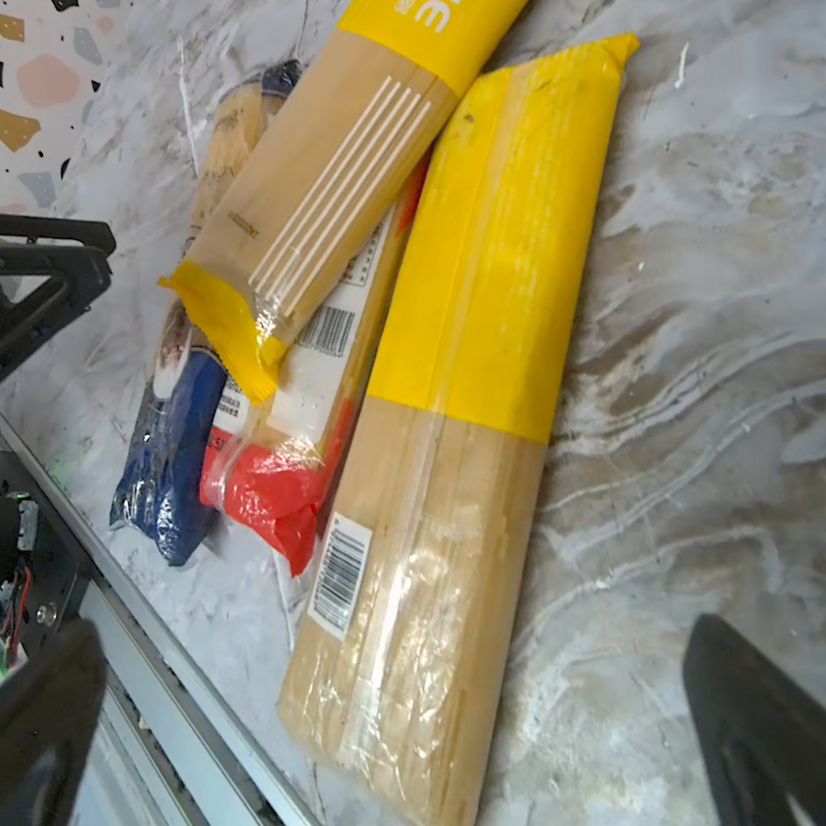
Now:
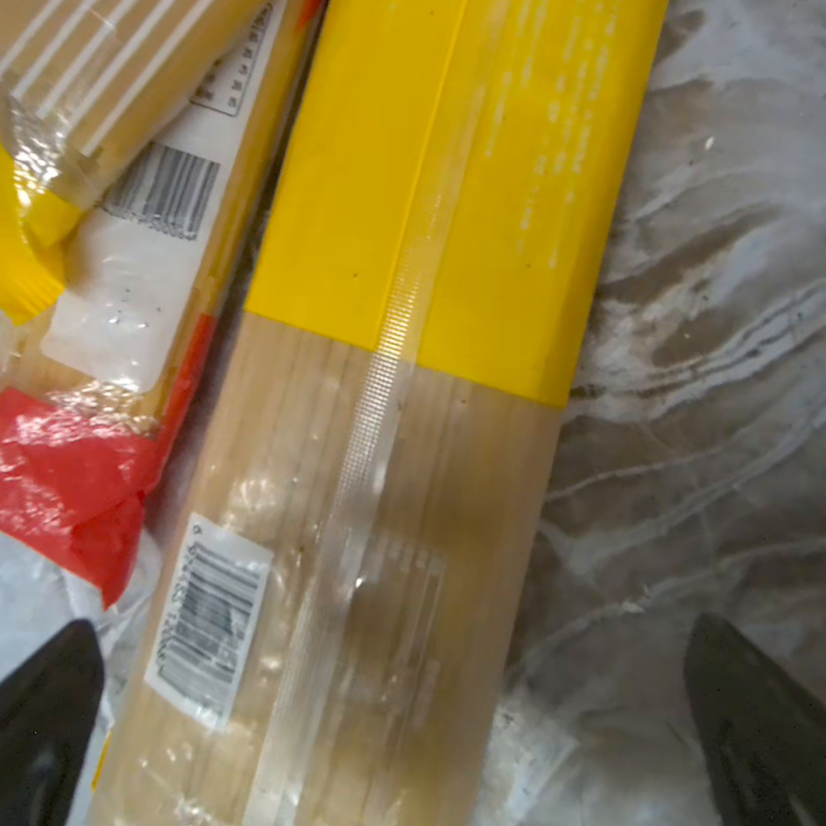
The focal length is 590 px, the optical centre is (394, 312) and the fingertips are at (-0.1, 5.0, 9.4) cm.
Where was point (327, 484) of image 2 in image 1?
[400, 489]
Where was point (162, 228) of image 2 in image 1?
[325, 351]
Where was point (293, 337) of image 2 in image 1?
[386, 406]
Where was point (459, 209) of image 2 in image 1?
[468, 324]
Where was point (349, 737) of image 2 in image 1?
[409, 645]
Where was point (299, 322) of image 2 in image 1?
[389, 397]
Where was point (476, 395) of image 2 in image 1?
[479, 431]
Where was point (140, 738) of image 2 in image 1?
[304, 647]
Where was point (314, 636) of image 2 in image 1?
[391, 582]
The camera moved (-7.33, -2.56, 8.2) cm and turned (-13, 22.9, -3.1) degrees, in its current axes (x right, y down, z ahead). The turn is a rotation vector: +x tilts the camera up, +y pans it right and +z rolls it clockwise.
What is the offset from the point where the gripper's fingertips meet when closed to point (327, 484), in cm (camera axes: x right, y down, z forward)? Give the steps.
Match in image 1: (400, 489)
Lens distortion: small
Corrected for the turn = (400, 489) rotated by (13, -22.9, 3.1) degrees = (149, 350)
Shift in x = 149 - 327 = -178 px
Pixels from centre = 149 - 394 = -245 px
Depth = (focal length · move right - pixels from centre · move ahead) / shift = (590 · (-7.33) - (-245) · 8.2) / (-178) = (-4324.7 - (-2009)) / (-178) = -2315.7 / (-178) = 13.0 cm
Right of the camera ≈ -1.5 cm
Down from the camera ≈ 3.5 cm
Offset = (right, down, depth) - fingertips = (-1.5, 3.5, 13.0) - (-0.1, 5.0, 9.4) = (-1.4, -1.5, 3.6) cm
Would closing now pinch that exact spot? no
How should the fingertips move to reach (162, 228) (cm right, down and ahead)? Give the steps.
Match in image 1: (325, 351)
Lens distortion: small
Corrected for the turn = (325, 351) rotated by (13, -22.9, 3.1) degrees = (57, 199)
Shift in x = 57 - 162 = -105 px
Pixels from centre = 57 - 394 = -337 px
Depth = (focal length · move right - pixels from centre · move ahead) / shift = (590 · (-7.33) - (-337) · 8.2) / (-105) = (-4324.7 - (-2763.4)) / (-105) = -1561.3 / (-105) = 14.9 cm
Right of the camera = (x - centre x) · depth / focal length = (162 - 394) · 14.9 / 590 = -5.9 cm
Down from the camera = (y - centre y) · depth / focal length = (228 - 312) · 14.9 / 590 = -2.1 cm
Offset = (right, down, depth) - fingertips = (-5.9, -2.1, 14.9) - (-0.1, 5.0, 9.4) = (-5.8, -7.1, 5.5) cm
Would closing now pinch that exact spot? no
